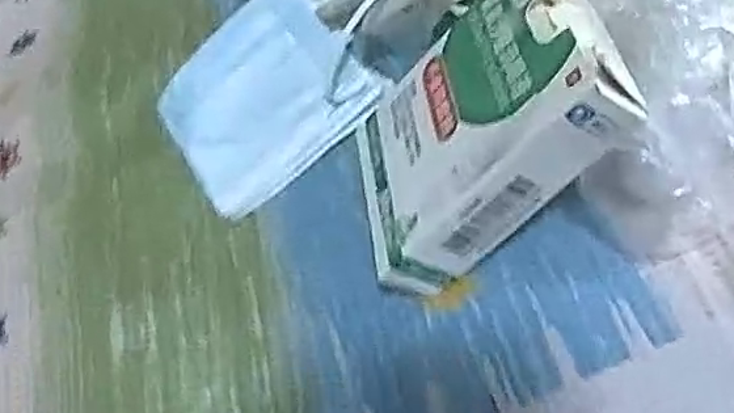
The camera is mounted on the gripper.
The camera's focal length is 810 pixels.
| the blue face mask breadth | 80 mm |
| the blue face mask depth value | 321 mm |
